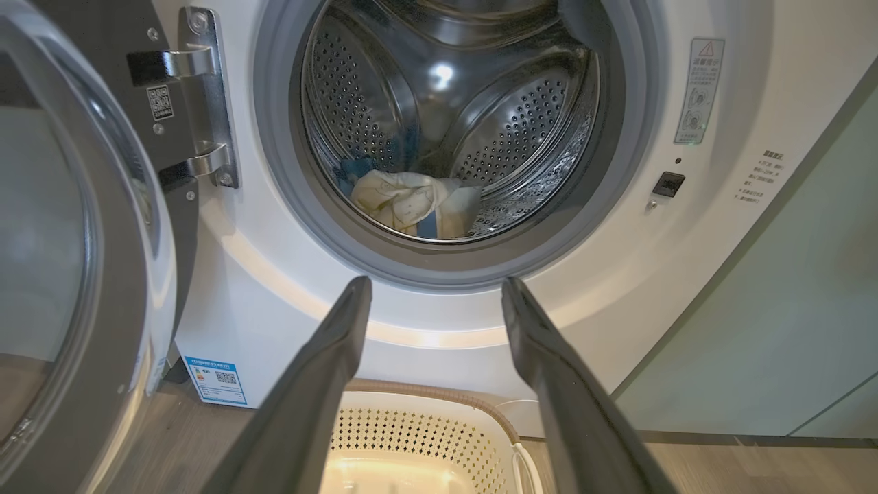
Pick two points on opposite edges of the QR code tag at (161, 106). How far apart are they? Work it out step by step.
Real span ≈ 2.0 cm
Endpoints: (156, 85), (164, 119)
Span in pixels = √((164 - 156)² + (119 - 85)²) = 35 px
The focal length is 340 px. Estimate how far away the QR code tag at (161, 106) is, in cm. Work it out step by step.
Depth = focal length · real span / span in pixels = 340 · 2.0 / 35 = 19.4 cm
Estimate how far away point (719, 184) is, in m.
0.28
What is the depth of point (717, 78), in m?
0.24
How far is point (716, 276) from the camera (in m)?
0.33
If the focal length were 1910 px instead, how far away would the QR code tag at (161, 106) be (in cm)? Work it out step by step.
Depth = focal length · real span / span in pixels = 1910 · 2.0 / 35 = 109.1 cm
